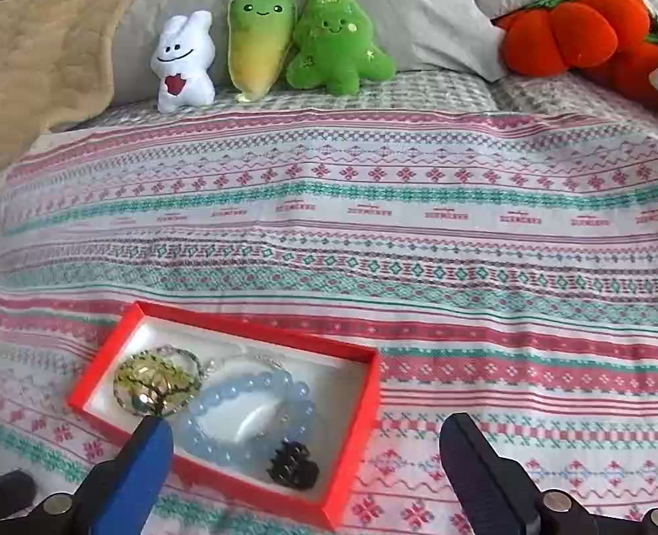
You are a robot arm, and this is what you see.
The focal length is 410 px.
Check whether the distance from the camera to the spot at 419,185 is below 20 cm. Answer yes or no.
no

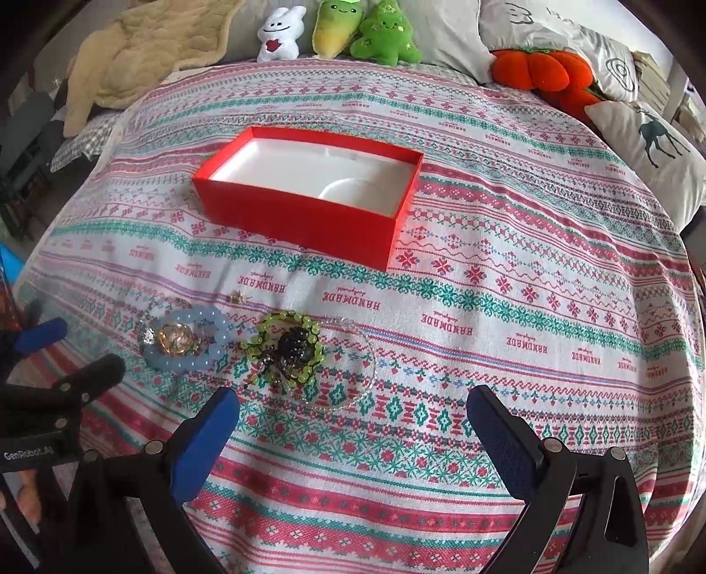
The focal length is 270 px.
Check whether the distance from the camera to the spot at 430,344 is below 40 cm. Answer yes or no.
yes

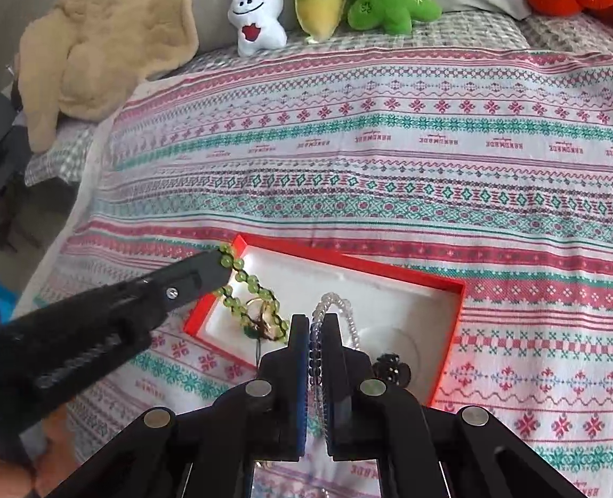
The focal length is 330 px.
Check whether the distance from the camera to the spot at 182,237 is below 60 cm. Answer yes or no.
yes

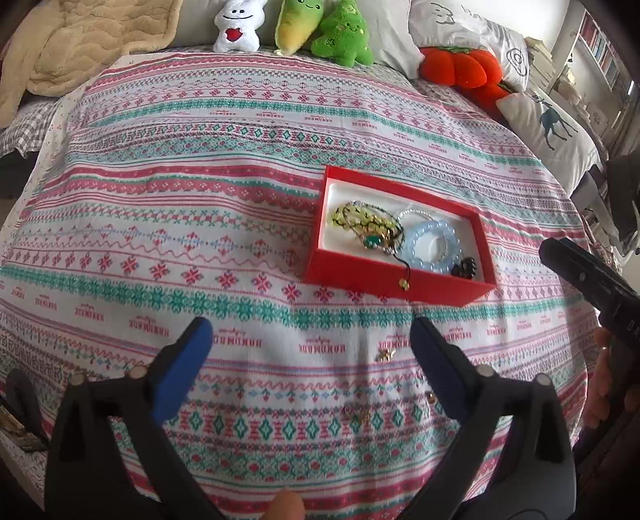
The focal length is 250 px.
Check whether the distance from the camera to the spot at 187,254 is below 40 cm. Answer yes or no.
yes

